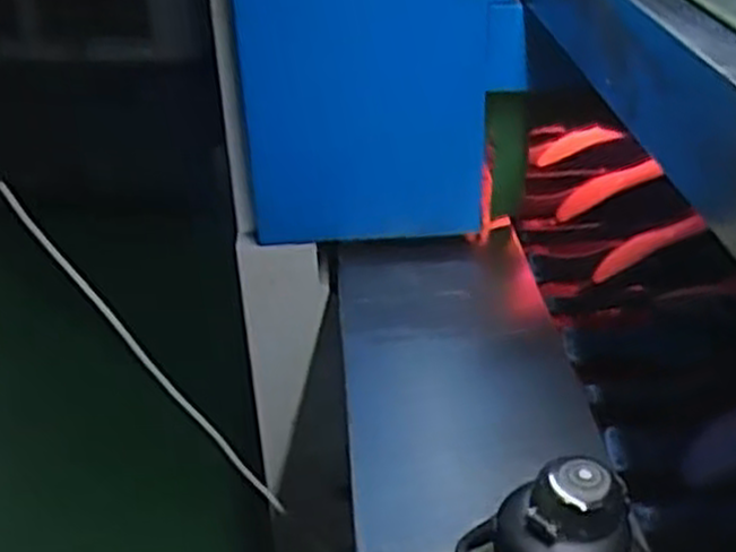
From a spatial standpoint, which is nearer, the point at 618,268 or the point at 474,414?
the point at 474,414

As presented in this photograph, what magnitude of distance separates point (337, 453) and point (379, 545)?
473 mm

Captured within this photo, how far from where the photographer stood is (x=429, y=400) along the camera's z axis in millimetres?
885

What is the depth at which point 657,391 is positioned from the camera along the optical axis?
3.234 ft

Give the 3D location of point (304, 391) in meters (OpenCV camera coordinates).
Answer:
(-0.078, 0.148, 1.188)

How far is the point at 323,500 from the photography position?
1242mm

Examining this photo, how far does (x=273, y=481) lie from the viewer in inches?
49.29

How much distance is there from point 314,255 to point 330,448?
29.1 cm

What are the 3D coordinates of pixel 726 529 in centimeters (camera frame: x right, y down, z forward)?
(31.9, 22.8, 77.7)

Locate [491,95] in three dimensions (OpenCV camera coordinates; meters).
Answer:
(0.140, -0.204, 1.014)

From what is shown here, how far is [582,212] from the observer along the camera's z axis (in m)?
1.205

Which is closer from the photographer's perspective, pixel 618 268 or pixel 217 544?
pixel 618 268

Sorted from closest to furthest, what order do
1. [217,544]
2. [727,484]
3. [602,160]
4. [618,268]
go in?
[727,484], [618,268], [602,160], [217,544]

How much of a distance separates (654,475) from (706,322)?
8.10 inches

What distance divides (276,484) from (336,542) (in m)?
0.114

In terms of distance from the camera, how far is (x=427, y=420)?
0.868 metres

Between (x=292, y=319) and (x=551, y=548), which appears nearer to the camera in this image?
(x=551, y=548)

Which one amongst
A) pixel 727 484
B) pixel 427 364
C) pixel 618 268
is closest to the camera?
pixel 727 484

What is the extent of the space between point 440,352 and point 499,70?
12.61 inches

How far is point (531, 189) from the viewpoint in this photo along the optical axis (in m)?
1.276

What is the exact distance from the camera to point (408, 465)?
0.827 m

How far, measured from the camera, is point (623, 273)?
1.113 m

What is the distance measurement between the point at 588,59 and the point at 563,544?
0.476 m
